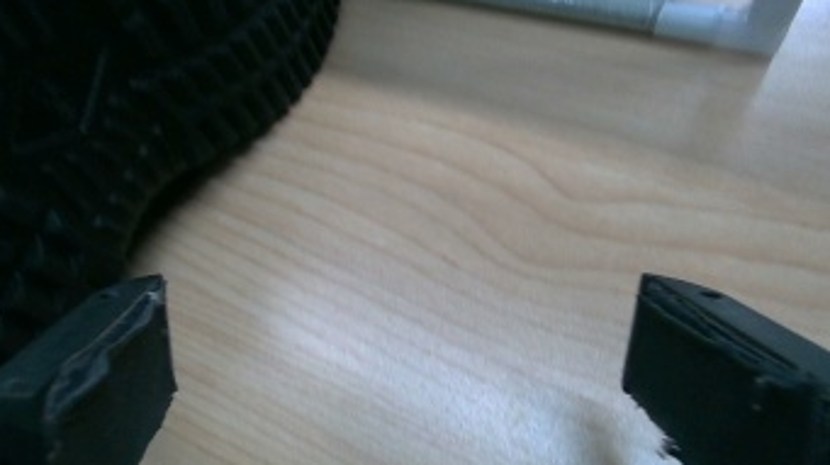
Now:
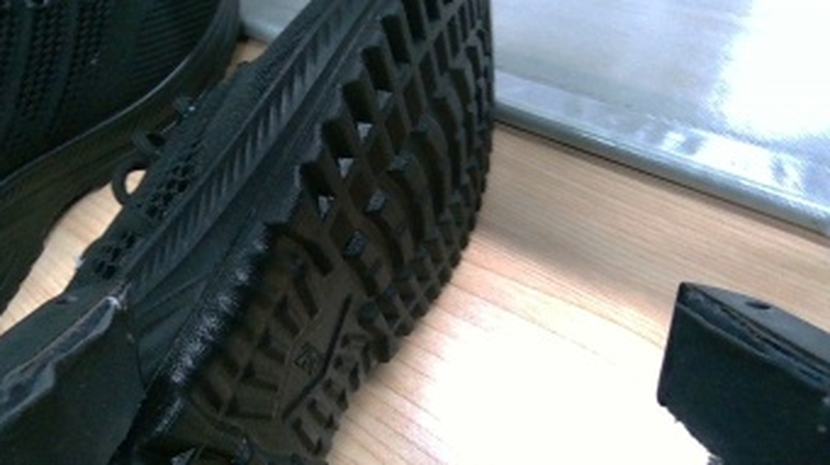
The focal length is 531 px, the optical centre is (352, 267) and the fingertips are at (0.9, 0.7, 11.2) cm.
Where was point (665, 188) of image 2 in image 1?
[506, 17]
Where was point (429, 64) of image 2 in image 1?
out of view
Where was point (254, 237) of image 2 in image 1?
out of view
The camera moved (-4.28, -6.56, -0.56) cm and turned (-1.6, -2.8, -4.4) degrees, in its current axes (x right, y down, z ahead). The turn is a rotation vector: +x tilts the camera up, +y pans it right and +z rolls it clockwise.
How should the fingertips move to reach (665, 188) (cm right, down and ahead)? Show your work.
Match in image 1: (506, 17)
Lens distortion: small
With the camera's turn undone = (506, 17) rotated by (1.6, 2.8, 4.4) degrees = (557, 8)
Parallax in y = 8 - 188 = -180 px
Pixels from centre = 8 - 267 = -259 px
Depth = (focal length × move down - pixels from centre × move ahead) / parallax = (531 × (-6.56) - (-259) × (-0.56)) / (-180) = (-3483.36 - 145.04) / (-180) = -3628.4 / (-180) = 20.2 cm
Right of the camera ≈ 12.1 cm
Down from the camera ≈ -3.0 cm
From the fingertips = (right, down, depth) - fingertips = (12.1, -3.0, 20.2) - (0.9, 0.7, 11.2) = (11.2, -3.7, 9.0) cm
Between the fingers? no
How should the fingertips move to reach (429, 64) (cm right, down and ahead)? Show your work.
Match in image 1: out of view, so can't triangulate
Depth by eye ≈ 13.9 cm
Right of the camera = (x - centre x) × depth / focal length = (429 - 352) × 13.9 / 531 = 2.0 cm
Down from the camera = (y - centre y) × depth / focal length = (64 - 267) × 13.9 / 531 = -5.3 cm
From the fingertips = (right, down, depth) - fingertips = (2.0, -5.3, 13.9) - (0.9, 0.7, 11.2) = (1.1, -6.0, 2.7) cm
Between the fingers? no
